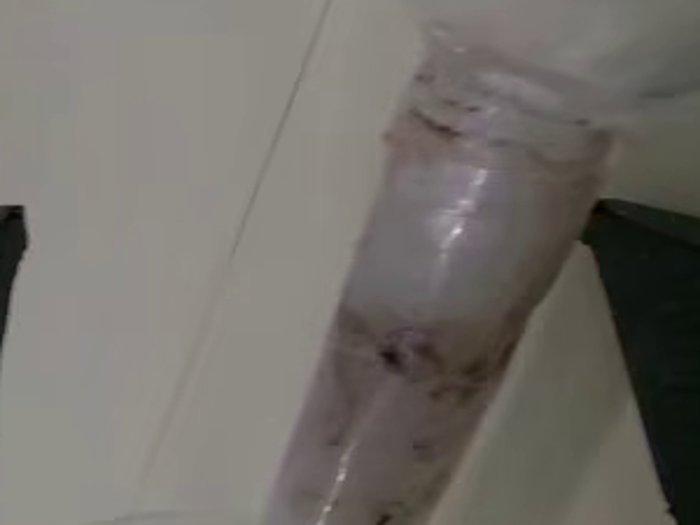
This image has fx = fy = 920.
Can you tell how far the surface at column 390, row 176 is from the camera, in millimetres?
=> 94 millimetres
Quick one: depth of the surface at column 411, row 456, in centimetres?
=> 10.4 centimetres
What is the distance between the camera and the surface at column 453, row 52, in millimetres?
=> 89 millimetres
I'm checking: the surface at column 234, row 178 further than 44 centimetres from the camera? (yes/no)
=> No
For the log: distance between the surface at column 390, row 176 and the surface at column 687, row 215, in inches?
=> 1.2 inches
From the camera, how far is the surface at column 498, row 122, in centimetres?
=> 8.7 centimetres
